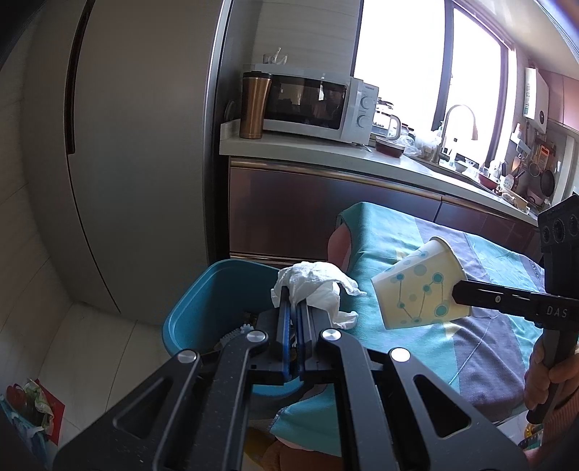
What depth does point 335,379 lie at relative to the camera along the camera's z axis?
65 mm

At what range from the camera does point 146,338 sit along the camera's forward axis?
78.6cm

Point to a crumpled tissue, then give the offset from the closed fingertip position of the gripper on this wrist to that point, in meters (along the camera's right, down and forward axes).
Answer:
(315,286), offset (0.012, -0.009, -0.023)

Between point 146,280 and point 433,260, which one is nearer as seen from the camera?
point 433,260

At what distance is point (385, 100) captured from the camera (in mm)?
862

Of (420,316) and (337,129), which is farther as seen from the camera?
(337,129)

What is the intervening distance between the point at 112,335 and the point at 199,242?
0.772 metres

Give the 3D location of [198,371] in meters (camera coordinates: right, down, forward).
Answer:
(-0.032, 0.047, 0.062)

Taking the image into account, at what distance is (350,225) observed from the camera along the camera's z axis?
0.500 metres

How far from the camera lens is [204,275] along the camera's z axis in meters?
0.315

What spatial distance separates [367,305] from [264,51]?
3.742ft

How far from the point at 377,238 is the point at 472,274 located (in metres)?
0.219

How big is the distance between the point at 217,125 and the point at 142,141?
20.8cm

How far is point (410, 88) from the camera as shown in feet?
3.337

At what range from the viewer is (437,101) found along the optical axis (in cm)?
103.3

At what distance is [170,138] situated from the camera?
1.430 ft

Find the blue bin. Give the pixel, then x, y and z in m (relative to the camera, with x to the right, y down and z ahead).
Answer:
[203, 308], at (-0.138, 0.115, 0.318)

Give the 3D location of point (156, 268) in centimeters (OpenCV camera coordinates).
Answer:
(-44.6, 11.1, 64.0)

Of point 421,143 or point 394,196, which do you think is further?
point 421,143
